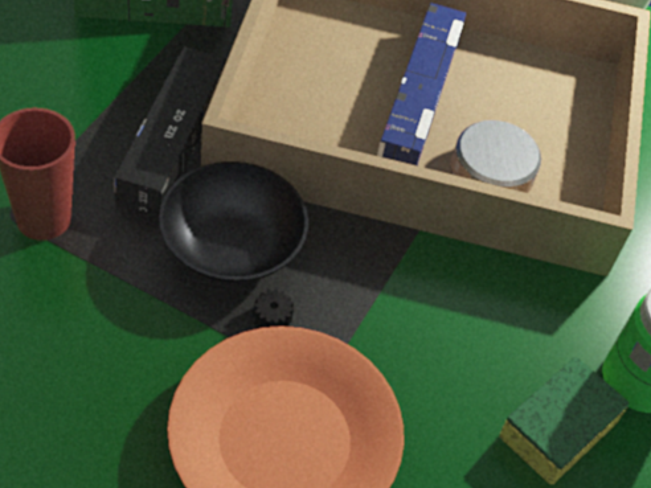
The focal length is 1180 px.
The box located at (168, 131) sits 111 cm from the camera.
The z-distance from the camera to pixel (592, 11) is 124 cm.
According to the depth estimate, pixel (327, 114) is 119 cm from the camera.
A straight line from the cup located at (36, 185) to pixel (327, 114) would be 33 cm long.
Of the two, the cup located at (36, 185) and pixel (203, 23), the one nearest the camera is the cup located at (36, 185).
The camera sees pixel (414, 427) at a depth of 100 cm.
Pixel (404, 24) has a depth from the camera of 129 cm.
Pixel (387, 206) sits 111 cm from the camera.
